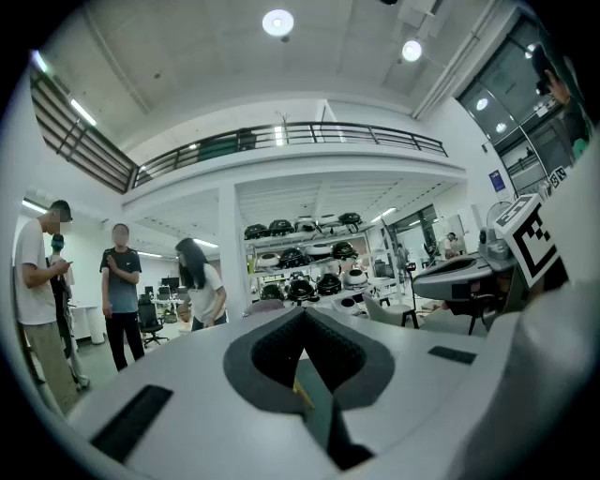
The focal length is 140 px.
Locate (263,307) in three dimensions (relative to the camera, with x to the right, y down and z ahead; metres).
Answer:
(-0.270, 0.498, 0.920)

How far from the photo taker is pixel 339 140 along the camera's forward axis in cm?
233.4

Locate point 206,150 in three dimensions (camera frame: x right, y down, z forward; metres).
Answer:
(-1.730, -1.583, 2.039)

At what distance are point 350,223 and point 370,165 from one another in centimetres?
104.0

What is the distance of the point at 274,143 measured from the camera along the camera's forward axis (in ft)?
7.35

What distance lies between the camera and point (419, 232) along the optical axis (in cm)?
452.9

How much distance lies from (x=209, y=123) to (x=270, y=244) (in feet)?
12.82

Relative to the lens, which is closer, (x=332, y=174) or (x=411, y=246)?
(x=332, y=174)

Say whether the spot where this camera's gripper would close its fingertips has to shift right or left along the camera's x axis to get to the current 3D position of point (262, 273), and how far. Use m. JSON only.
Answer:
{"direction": "left", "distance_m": 0.474}

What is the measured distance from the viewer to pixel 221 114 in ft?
9.02

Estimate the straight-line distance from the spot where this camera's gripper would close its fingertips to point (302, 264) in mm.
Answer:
1636

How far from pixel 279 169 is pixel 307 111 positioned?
3.24 meters

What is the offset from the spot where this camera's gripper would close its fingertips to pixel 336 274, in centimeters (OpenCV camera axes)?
(39.8, 38.7, 152.8)

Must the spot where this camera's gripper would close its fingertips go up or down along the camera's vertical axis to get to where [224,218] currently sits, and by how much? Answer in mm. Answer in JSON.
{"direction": "up", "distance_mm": 283}

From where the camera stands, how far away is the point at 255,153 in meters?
1.72

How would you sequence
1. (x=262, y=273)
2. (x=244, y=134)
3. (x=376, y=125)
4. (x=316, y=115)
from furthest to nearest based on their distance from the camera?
(x=316, y=115), (x=376, y=125), (x=244, y=134), (x=262, y=273)

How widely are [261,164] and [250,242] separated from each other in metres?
1.08

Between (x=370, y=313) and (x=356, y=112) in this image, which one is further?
(x=356, y=112)

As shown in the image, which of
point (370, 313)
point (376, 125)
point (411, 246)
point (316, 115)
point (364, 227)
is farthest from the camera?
point (411, 246)

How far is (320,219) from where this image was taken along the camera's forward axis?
1.86m

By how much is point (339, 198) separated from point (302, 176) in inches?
68.12

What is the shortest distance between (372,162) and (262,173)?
5.538 feet

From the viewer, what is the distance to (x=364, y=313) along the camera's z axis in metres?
1.63

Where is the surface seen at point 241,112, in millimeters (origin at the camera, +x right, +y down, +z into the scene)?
(-1635, -3362, 2898)

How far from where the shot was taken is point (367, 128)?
2.42 meters

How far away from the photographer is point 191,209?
2.42 meters
